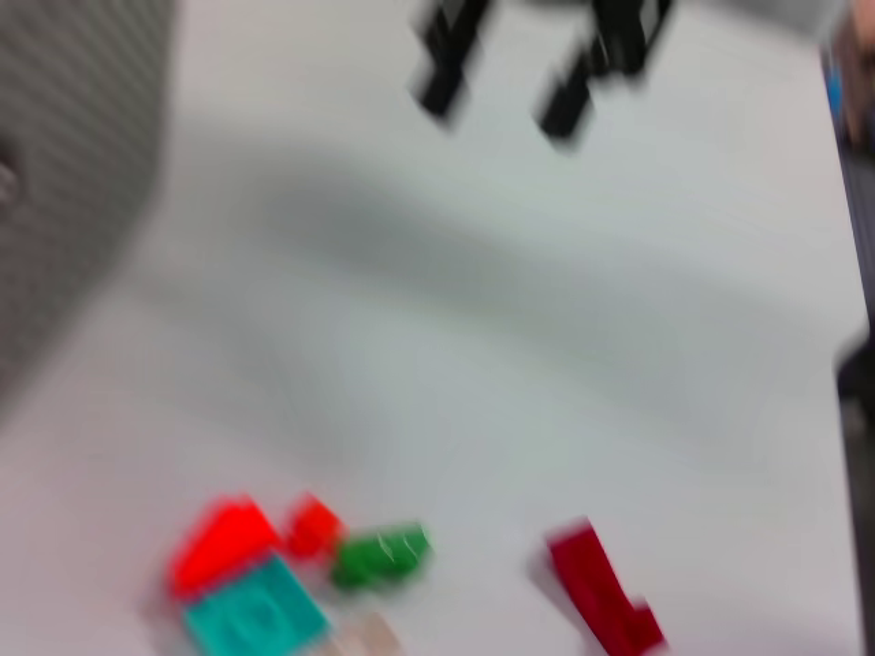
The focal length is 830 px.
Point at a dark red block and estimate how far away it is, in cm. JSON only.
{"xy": [603, 603], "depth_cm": 28.3}
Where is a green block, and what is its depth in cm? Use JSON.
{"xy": [380, 554], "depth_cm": 26.7}
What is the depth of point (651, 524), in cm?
31.5
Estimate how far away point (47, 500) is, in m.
0.259
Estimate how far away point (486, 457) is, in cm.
31.5
